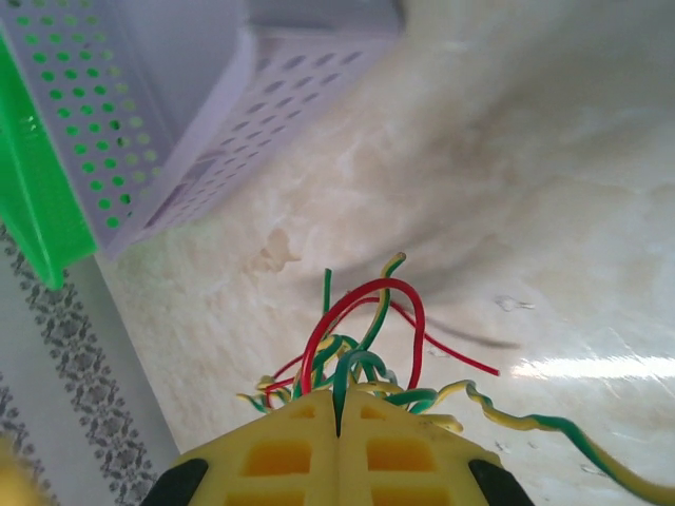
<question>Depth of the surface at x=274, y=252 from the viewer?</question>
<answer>Approximately 11.3 inches.</answer>
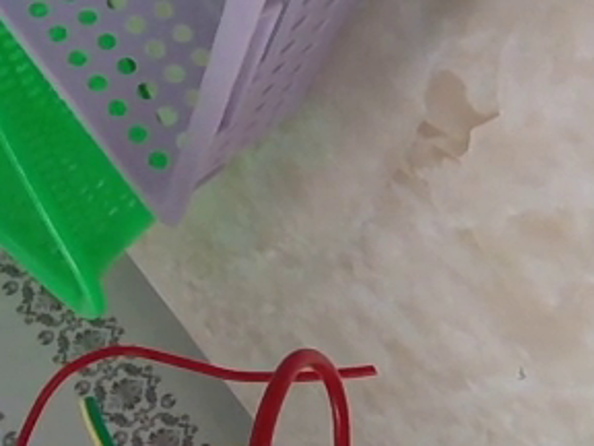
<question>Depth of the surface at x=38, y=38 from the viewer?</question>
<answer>Approximately 13.9 inches.</answer>
